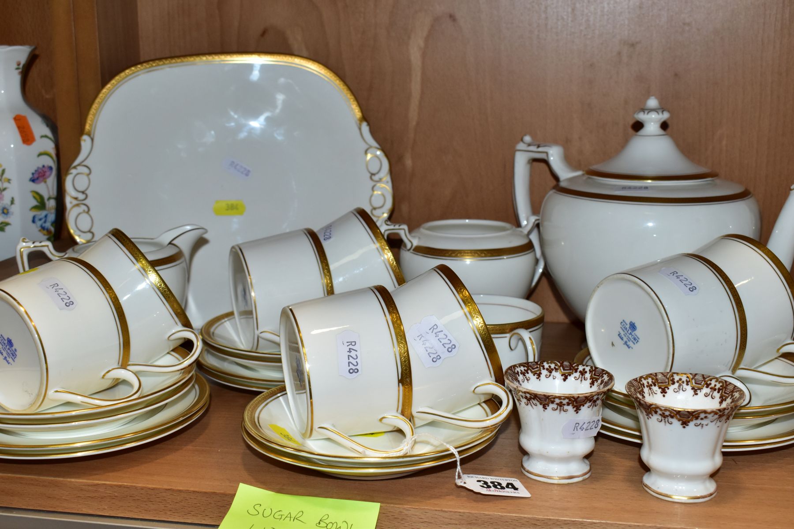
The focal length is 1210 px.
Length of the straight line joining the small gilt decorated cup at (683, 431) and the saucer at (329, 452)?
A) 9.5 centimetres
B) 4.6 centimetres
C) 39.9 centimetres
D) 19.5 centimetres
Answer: D)
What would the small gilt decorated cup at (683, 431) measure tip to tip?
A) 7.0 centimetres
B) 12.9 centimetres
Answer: A)
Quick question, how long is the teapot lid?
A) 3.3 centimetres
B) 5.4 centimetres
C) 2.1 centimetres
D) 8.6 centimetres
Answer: D)
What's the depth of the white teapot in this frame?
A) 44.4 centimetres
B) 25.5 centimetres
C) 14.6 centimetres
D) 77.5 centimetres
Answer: D)
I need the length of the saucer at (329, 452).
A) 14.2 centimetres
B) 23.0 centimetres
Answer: A)
